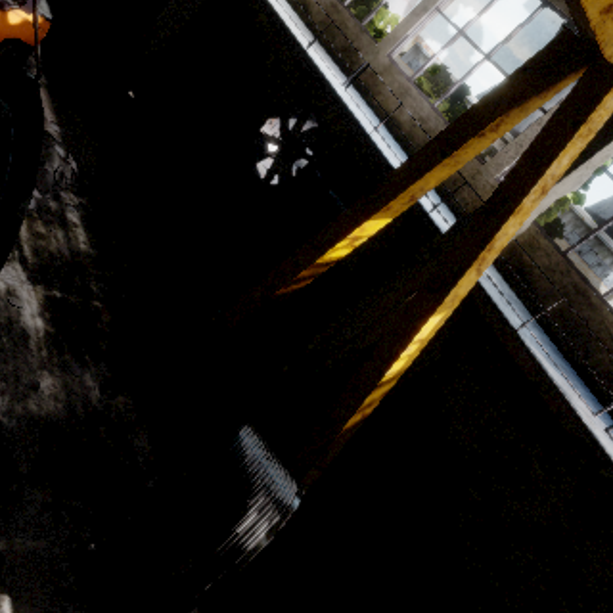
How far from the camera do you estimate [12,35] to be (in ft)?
34.1

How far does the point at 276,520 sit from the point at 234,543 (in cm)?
44

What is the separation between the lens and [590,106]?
5757mm

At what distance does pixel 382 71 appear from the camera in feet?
43.4

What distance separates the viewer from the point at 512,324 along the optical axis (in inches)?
313

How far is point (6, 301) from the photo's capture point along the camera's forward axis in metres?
7.19

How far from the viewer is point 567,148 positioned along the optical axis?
233 inches

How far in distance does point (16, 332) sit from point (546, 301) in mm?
7944

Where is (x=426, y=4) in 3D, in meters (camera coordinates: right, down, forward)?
(2.43, -6.30, 12.95)

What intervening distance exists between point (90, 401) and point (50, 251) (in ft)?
8.22

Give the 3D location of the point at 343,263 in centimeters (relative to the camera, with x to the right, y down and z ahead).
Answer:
(70, -89, 1263)

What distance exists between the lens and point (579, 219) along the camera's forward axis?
2130 inches

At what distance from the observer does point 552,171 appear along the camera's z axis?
6036mm

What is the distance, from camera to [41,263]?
26.7 feet

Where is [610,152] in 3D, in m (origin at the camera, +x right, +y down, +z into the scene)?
(3.40, -1.76, 7.32)

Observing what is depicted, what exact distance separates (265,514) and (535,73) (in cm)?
485
